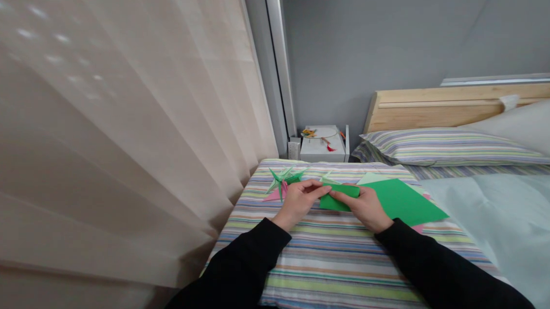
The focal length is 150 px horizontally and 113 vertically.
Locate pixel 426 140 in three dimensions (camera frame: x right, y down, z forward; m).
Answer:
(0.778, -0.095, 0.693)

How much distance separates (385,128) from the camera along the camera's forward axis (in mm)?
970

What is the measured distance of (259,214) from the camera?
392 millimetres

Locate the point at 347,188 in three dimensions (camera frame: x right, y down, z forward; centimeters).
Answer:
(14.6, 9.0, 29.4)

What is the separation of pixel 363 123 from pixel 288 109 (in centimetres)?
66.4

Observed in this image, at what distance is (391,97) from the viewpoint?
86.6 centimetres

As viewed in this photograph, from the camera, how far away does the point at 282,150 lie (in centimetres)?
93.8

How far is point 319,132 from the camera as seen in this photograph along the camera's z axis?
40.30 inches

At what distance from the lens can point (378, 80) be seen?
3.309 feet

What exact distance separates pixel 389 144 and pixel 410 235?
662mm

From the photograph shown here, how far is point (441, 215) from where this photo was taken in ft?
0.952

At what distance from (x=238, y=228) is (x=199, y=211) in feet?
0.357

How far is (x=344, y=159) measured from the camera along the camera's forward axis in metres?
0.771

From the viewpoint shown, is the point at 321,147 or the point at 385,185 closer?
the point at 385,185

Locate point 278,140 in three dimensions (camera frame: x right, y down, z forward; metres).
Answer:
(0.025, -0.104, 0.882)

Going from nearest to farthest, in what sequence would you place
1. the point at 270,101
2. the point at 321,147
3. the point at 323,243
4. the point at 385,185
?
the point at 323,243
the point at 385,185
the point at 270,101
the point at 321,147

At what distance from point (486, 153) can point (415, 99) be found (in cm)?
53.8

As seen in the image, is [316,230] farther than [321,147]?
No

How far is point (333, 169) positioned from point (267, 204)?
24.5 centimetres

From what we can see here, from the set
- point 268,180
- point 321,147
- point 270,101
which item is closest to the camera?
point 268,180

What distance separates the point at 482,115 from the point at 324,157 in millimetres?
1166

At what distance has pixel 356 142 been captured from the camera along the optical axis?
123.5 cm
